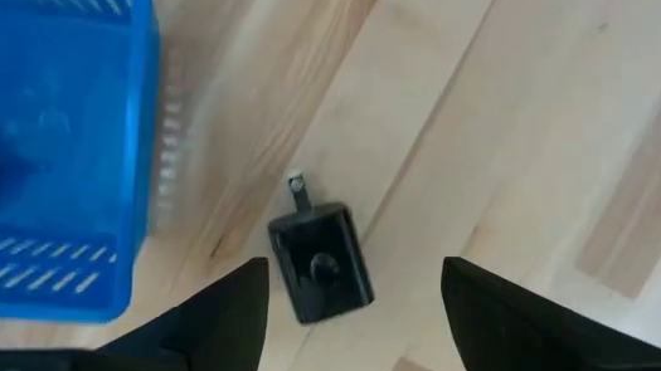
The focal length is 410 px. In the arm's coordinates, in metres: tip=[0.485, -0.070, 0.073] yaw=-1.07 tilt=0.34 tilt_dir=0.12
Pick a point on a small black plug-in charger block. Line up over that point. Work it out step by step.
Small black plug-in charger block: pixel (320, 264)
Going straight down, the gripper lands at: (337, 254)
Error right in the picture ≈ -0.006 m
Error up in the picture ≈ -0.004 m
Picture right, in the arm's axes = (cos(yaw), sin(yaw)) = (cos(-1.07), sin(-1.07)) = (0.480, -0.877)
Picture up, in the arm's axes = (-sin(yaw), cos(yaw)) = (0.877, 0.480)
Move = error right × picture right + error up × picture up = -0.006 × (0.480, -0.877) + (-0.004) × (0.877, 0.480) = (-0.006, 0.003) m
New position = tip + move = (0.485, -0.070) + (-0.006, 0.003) = (0.479, -0.067) m
Distance to move = √((-0.006)² + 0.003²) = 0.007 m
Lined up to begin with (within 0.02 m)? 0.007 < 0.02, so yes
